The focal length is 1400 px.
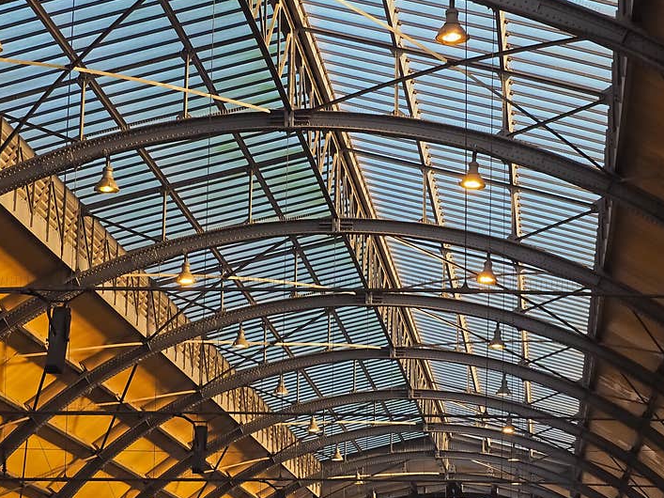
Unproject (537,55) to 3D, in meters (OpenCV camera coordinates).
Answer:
(4.46, -4.18, 30.39)

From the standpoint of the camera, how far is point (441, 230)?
3748 centimetres

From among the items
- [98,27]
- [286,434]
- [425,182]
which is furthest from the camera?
[286,434]

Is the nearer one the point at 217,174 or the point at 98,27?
the point at 98,27

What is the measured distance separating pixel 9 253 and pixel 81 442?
17.4m

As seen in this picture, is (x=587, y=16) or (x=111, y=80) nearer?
(x=587, y=16)

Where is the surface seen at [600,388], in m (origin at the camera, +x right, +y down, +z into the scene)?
(10.21, 5.31, 53.20)

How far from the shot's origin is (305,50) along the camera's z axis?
33441mm

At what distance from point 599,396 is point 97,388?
60.4 feet

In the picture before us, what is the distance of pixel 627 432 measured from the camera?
5931cm

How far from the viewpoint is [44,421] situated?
46.6 metres

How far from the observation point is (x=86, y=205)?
3930cm

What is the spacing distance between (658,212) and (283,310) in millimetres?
16159

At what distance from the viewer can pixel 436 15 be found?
1206 inches

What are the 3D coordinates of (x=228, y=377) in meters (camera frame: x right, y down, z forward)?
(-3.94, 4.90, 53.15)

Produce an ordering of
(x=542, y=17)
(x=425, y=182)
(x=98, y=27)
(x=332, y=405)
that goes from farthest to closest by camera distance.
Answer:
1. (x=332, y=405)
2. (x=425, y=182)
3. (x=98, y=27)
4. (x=542, y=17)

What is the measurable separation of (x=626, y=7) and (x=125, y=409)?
3365 cm

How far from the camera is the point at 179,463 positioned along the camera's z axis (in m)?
62.6

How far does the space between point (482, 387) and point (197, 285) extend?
67.2 feet

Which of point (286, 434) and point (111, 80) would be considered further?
point (286, 434)

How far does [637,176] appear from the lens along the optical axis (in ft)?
102

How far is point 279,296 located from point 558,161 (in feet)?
64.3

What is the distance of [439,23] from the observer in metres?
30.9
